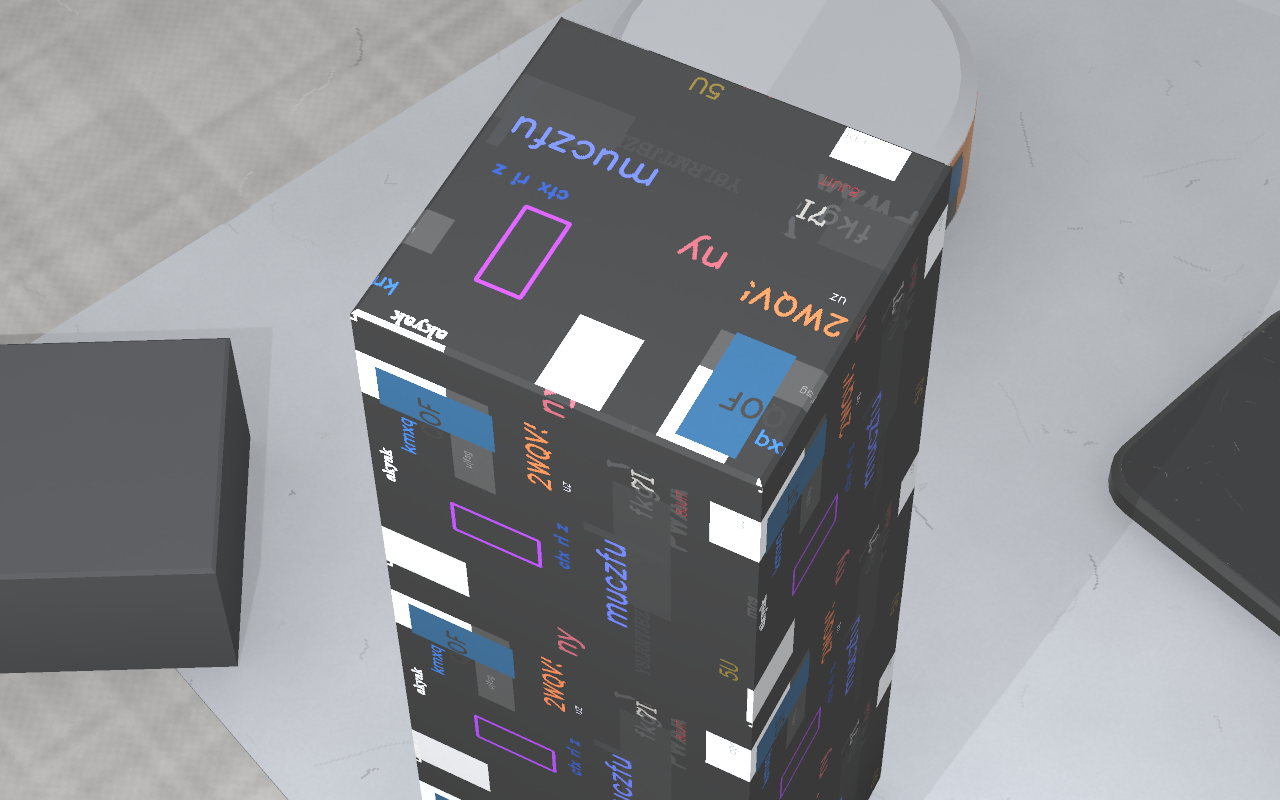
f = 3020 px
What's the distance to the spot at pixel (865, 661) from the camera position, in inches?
approximately 21.4 inches
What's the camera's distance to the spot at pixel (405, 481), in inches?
approximately 18.4 inches
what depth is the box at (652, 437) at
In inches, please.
approximately 16.7 inches
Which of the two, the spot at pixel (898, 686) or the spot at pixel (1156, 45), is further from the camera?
the spot at pixel (1156, 45)
